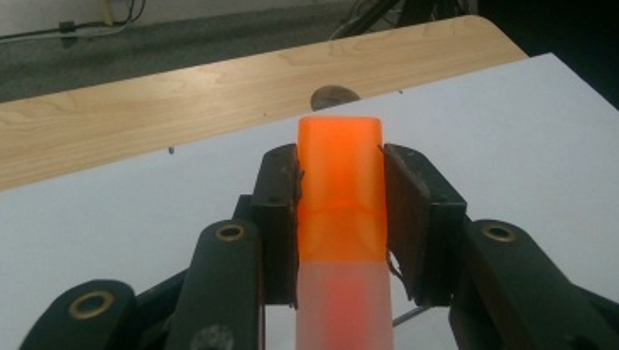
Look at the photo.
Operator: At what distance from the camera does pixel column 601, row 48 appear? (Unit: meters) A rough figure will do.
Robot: Approximately 0.69 m.
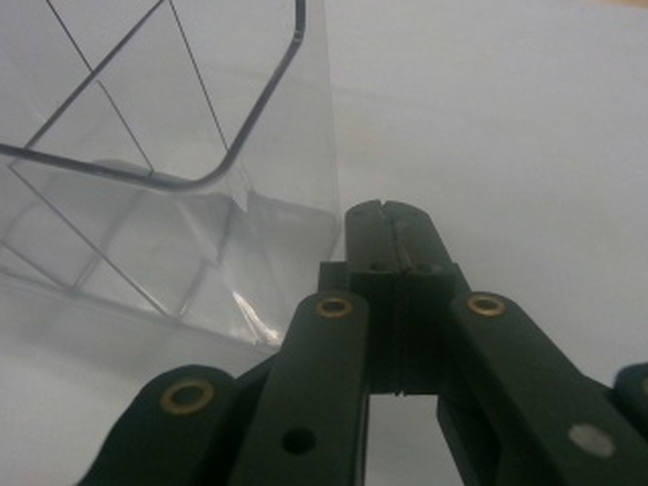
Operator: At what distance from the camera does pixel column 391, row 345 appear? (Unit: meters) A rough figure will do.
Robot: Approximately 0.08 m.
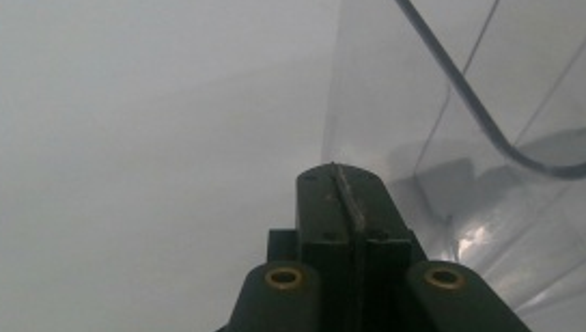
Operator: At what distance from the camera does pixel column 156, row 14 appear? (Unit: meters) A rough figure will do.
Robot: Approximately 0.23 m.
